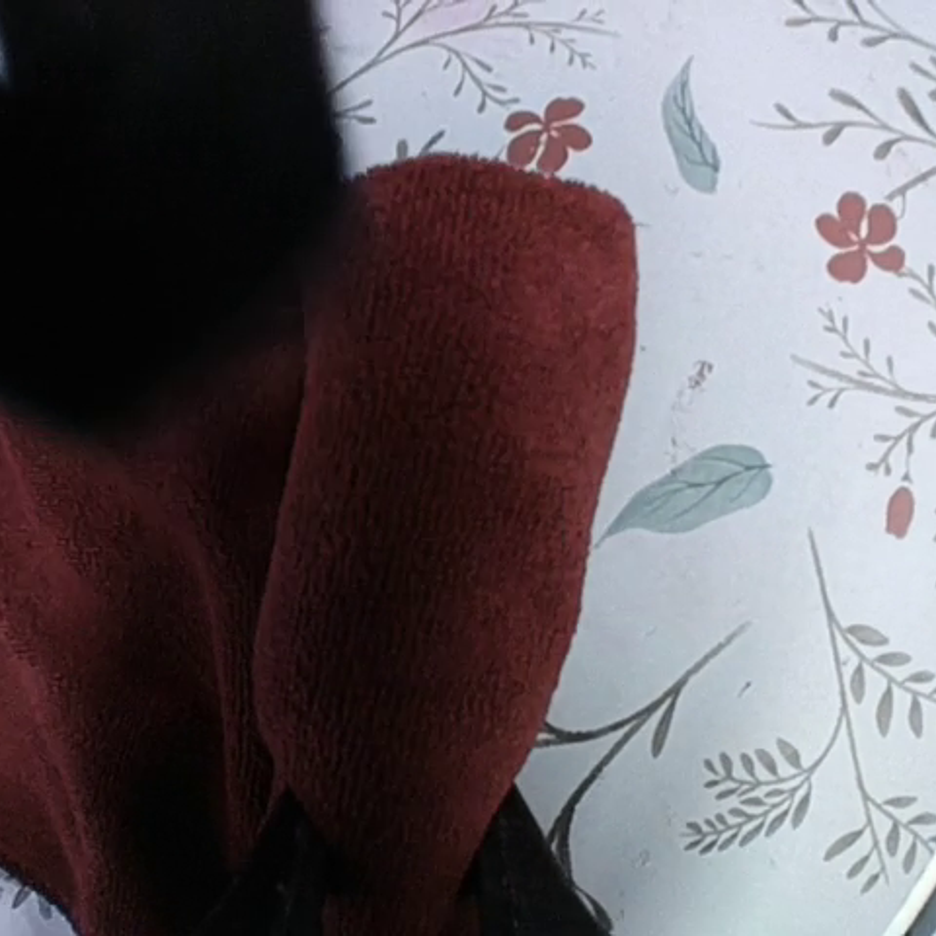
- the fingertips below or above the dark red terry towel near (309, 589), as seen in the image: below
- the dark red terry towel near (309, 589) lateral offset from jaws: 11mm to the left
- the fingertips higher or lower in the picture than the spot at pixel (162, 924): higher
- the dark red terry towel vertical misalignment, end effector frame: 41mm up
